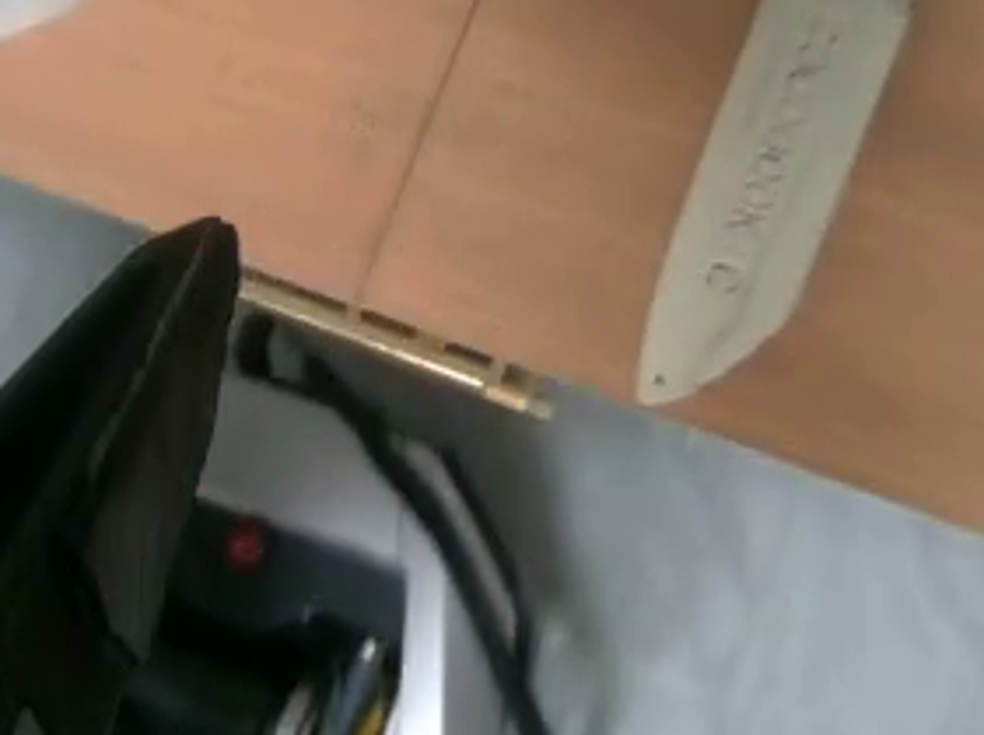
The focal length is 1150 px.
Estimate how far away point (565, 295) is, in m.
0.35
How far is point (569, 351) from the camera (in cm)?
35.1
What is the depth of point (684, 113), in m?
0.36
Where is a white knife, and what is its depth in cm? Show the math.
Pixel: (828, 26)
Edges: (760, 0), (893, 52)
Size in the image = √((893 − 760)² + (52 − 0)²) = 143 px
Real size ≈ 4.4 cm
Distance from the camera = focal length × real size / size in the image = 1150 × 4.4 / 143 = 35.4 cm
